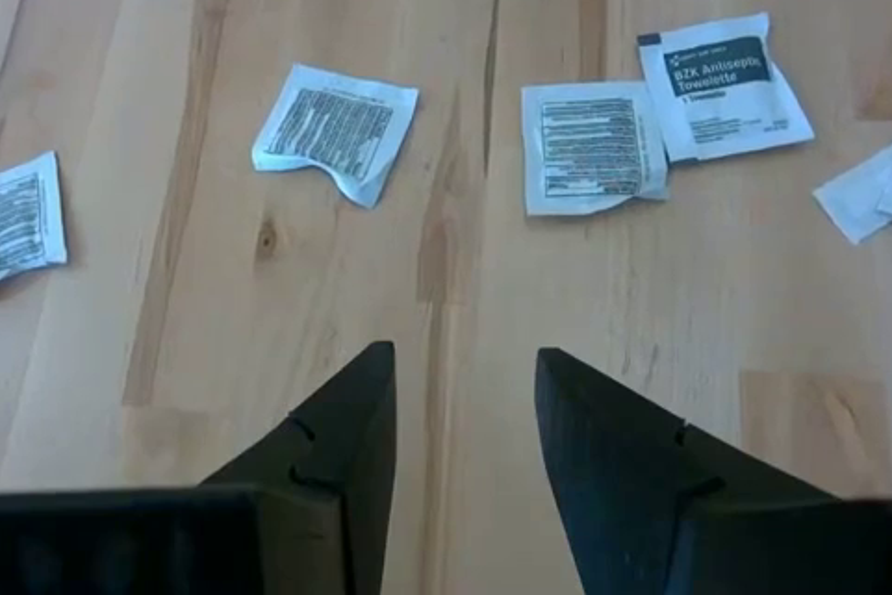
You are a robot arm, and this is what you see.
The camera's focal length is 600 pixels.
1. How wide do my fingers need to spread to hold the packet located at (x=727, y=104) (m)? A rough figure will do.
0.05
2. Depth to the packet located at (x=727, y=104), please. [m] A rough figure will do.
0.22
